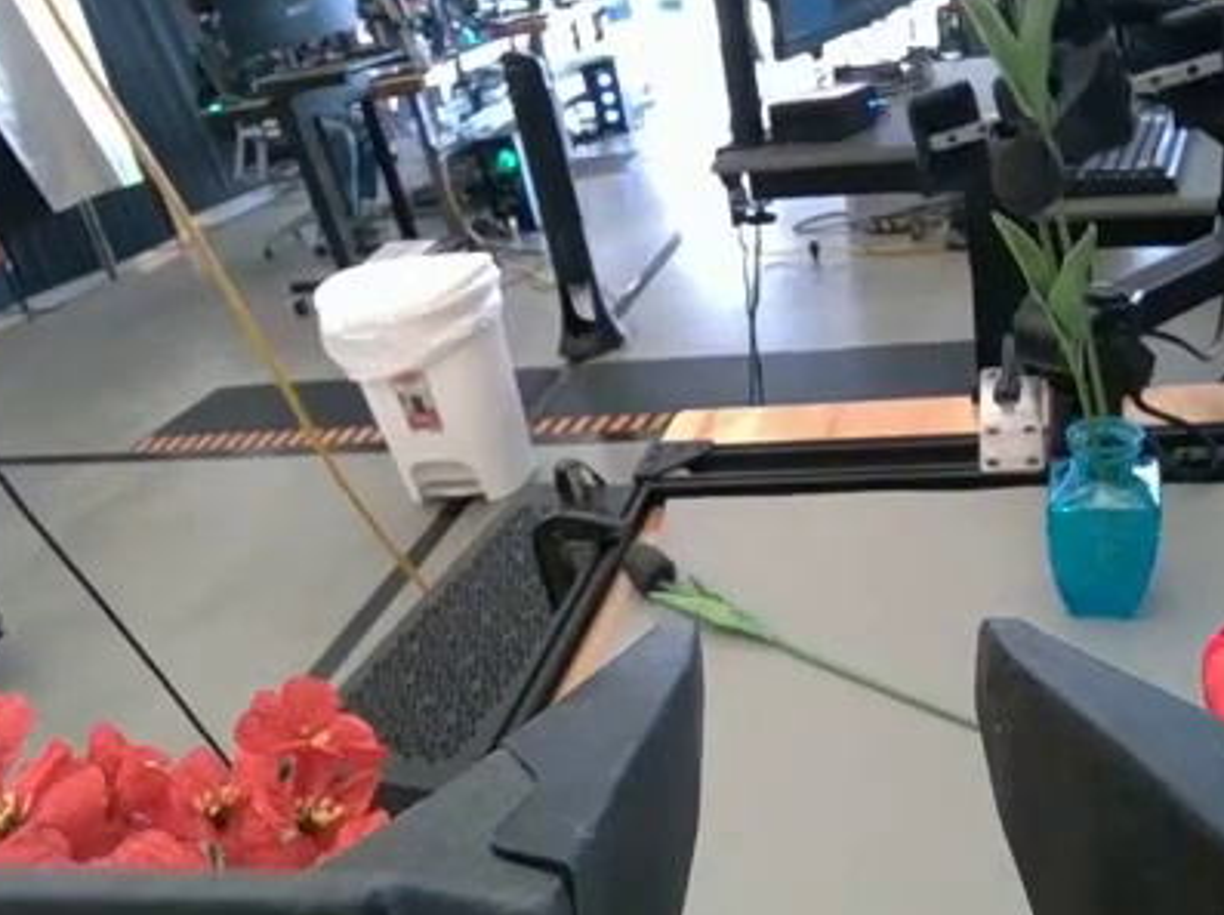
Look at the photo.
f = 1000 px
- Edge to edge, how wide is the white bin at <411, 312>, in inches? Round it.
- 14 inches.
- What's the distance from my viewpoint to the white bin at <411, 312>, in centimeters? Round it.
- 233 centimeters.
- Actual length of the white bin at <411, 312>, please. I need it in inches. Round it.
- 25 inches.
